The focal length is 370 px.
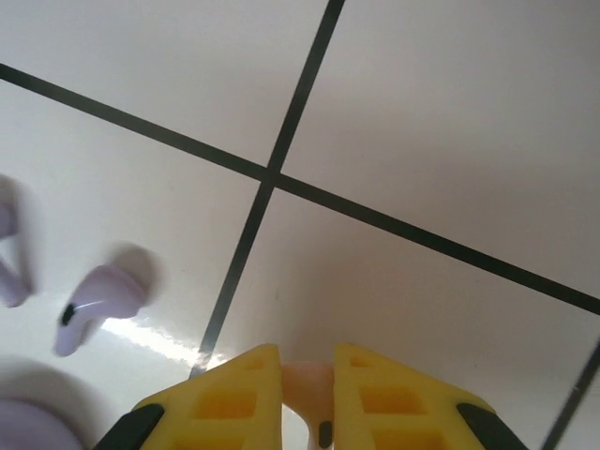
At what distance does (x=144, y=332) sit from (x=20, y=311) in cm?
3.8

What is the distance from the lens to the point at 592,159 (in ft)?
0.305

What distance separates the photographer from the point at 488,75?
92 mm

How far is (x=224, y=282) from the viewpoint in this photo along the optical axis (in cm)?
10.3

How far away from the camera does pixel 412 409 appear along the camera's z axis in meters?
0.072

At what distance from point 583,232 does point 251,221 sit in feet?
0.286

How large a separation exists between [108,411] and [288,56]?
4.50 inches

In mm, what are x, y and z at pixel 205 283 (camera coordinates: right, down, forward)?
(-26, 15, 104)

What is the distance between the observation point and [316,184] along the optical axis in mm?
98

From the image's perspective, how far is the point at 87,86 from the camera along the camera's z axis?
9.9cm

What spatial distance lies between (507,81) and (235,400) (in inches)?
3.85

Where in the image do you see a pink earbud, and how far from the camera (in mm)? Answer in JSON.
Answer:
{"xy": [307, 389], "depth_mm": 93}

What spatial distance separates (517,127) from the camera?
0.093 m

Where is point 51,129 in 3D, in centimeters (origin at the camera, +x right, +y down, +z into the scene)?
(-6.9, -2.7, 10.1)

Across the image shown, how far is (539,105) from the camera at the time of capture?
0.303ft
